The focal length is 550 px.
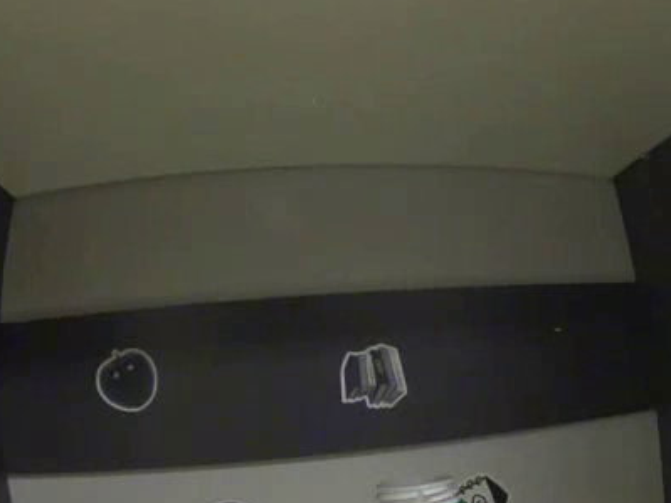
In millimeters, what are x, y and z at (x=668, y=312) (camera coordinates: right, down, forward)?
(252, 42, 353)

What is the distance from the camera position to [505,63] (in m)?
0.288

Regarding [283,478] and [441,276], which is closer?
[283,478]

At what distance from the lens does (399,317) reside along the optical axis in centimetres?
36.6

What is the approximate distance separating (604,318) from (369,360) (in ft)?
0.620

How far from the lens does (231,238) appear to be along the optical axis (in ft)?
1.249

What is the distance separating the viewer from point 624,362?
0.364 meters

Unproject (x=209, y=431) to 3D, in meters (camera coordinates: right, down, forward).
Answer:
(-0.086, 0.128, 0.326)

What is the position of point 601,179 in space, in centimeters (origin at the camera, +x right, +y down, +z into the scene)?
(22.7, -8.2, 43.2)

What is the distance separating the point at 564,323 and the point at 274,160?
0.839ft

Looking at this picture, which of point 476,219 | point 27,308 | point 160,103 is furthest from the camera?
point 476,219

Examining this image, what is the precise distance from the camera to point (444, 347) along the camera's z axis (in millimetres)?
359

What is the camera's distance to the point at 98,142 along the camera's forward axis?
0.337 metres

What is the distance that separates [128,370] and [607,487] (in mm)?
364

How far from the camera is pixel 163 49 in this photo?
260 mm

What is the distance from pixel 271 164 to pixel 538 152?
20.2 cm

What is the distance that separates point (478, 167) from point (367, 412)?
23.5 centimetres

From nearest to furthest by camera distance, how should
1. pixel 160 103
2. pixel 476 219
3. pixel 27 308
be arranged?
pixel 160 103
pixel 27 308
pixel 476 219

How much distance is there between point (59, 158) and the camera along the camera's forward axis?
347 millimetres

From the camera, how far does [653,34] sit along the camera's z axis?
0.804 ft

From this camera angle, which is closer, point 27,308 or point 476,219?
point 27,308

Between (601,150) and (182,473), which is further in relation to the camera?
(601,150)

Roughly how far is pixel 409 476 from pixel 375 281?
0.508 ft
